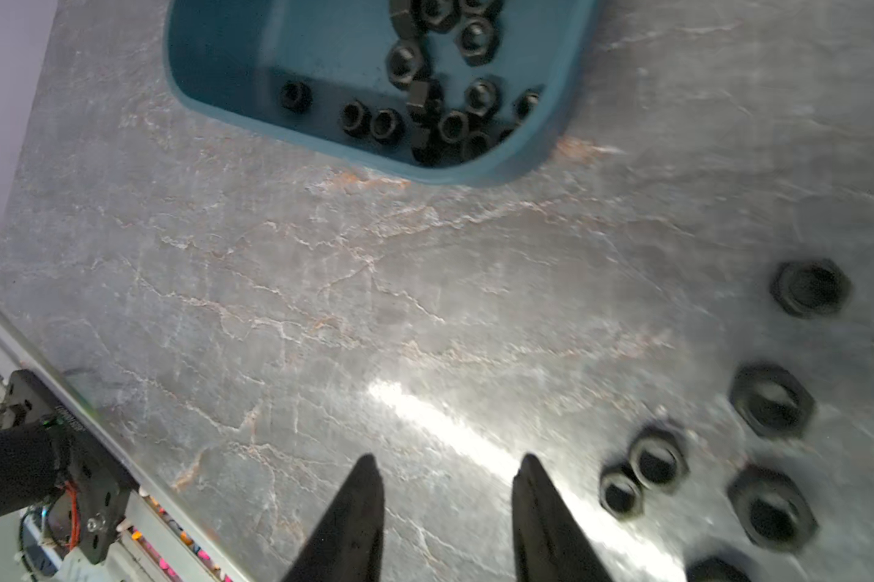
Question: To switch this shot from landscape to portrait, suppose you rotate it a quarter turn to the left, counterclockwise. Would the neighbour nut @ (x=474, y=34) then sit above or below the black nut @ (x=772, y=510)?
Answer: below

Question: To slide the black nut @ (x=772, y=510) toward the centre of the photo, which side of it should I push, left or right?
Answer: right

